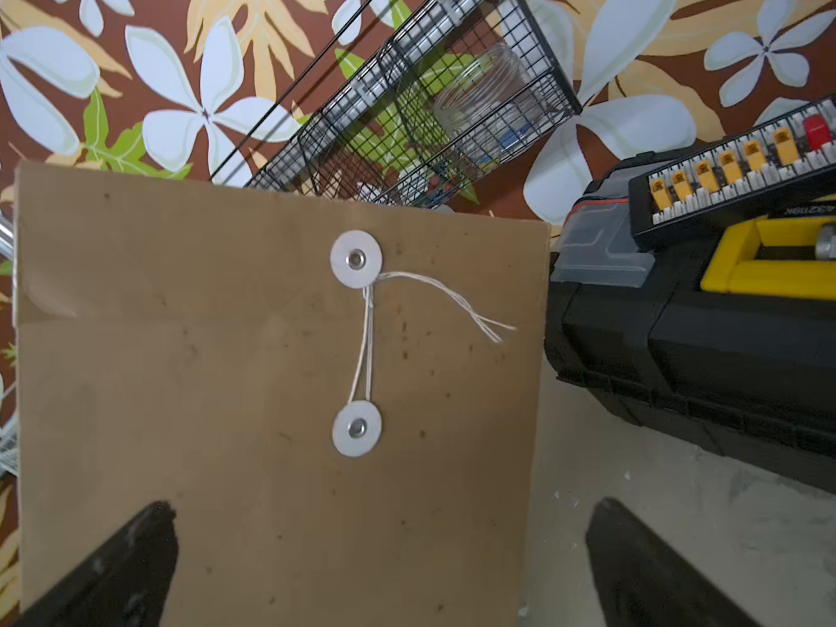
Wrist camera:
<question>My fingers vs the brown kraft-paper file bag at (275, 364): how far apart, left to right? (in meters) A rough figure will do.</question>
<answer>left: 0.04 m</answer>
<question>How far is the brown kraft-paper file bag beyond where the jaws currently end, along the gripper axis? (in meters) A rough figure will do.</question>
<answer>0.07 m</answer>
